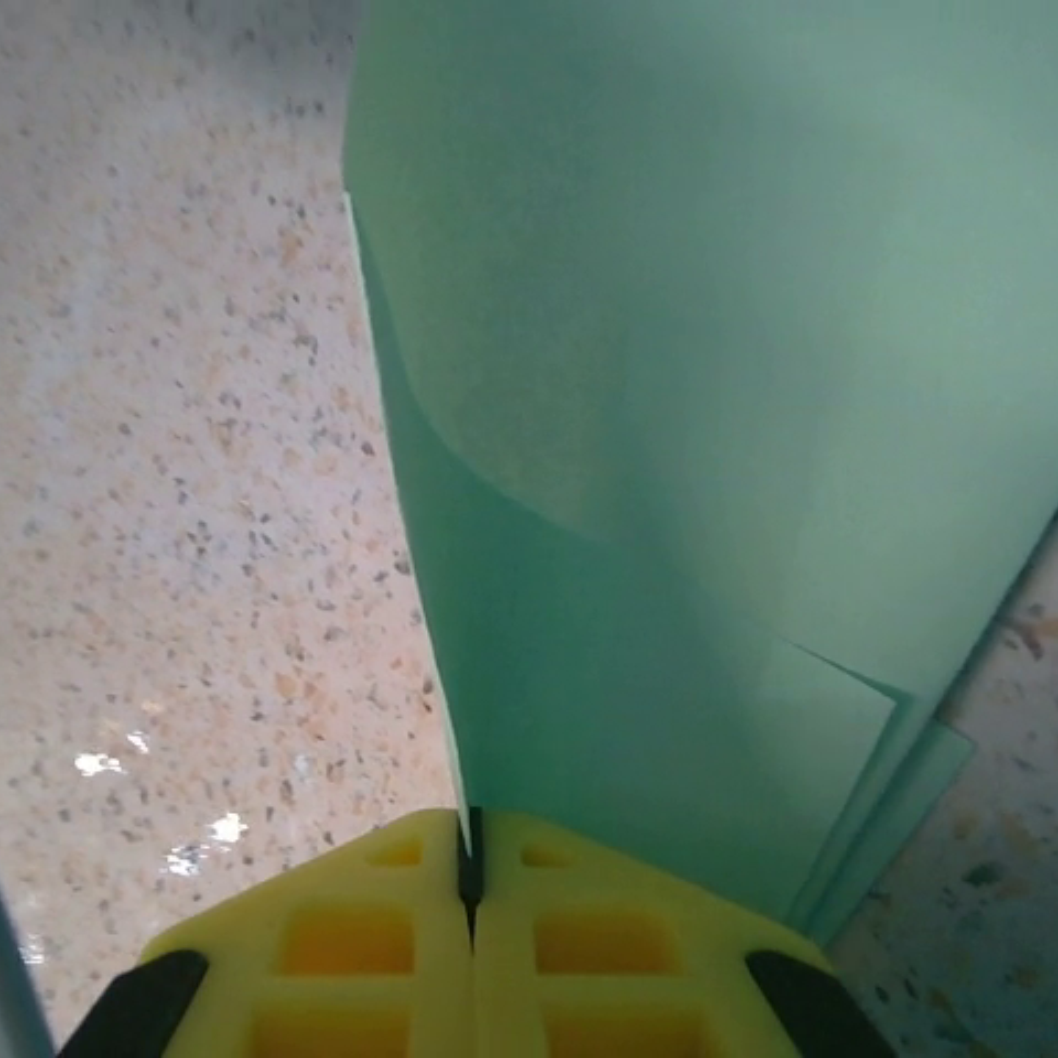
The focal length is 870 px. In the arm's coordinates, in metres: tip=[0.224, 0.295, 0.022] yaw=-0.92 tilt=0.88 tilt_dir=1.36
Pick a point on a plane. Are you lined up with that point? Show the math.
Plane: at (746, 397)
Going straight down, the gripper lands at: (559, 835)
Gap right in the picture ~ 0.027 m
Gap up in the picture ~ 0.050 m
Picture right, in the arm's axes = (cos(yaw), sin(yaw)) = (cos(-0.92), sin(-0.92)) = (0.606, -0.796)
Picture up, in the arm's axes = (-sin(yaw), cos(yaw)) = (0.796, 0.606)
Move = gap right * picture right + gap up * picture up = 0.027 * (0.606, -0.796) + 0.050 * (0.796, 0.606) = (0.056, 0.009) m
New position = tip + move = (0.224, 0.295) + (0.056, 0.009) = (0.280, 0.304) m
Length of the move = sqrt(0.056**2 + 0.009**2) = 0.057 m
Lined up (within 0.02 m)? 0.057 >= 0.02, so no
